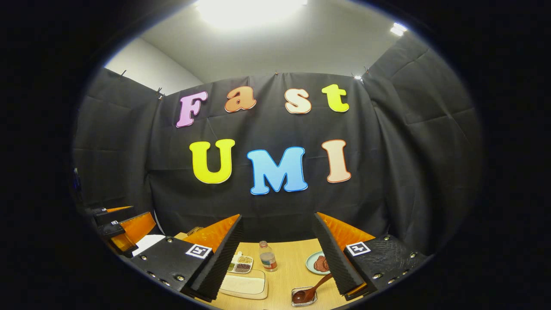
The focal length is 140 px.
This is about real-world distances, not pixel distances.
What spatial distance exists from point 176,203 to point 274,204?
69.7 centimetres

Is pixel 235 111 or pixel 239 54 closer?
pixel 235 111

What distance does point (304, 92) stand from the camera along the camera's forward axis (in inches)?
37.02

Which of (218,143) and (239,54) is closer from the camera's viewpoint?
(218,143)

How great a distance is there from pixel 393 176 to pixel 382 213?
1.023ft

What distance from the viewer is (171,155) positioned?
2.570ft

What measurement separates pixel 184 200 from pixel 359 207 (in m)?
1.194

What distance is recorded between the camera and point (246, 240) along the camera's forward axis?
766 mm

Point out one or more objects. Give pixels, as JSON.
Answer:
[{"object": "small clear dish", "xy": [295, 300]}]

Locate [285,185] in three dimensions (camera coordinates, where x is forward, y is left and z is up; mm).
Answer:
(823, -50, -193)

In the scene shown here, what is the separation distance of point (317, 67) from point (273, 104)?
4.456 ft

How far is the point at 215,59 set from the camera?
1319 millimetres

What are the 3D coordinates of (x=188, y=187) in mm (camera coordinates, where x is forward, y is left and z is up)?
(787, 595, -230)

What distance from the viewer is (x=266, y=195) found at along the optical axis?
0.815 metres

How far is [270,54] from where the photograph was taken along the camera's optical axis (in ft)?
4.403

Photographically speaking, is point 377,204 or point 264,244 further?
point 377,204

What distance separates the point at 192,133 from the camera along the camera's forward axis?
0.846 meters

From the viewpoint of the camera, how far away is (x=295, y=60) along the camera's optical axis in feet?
4.730
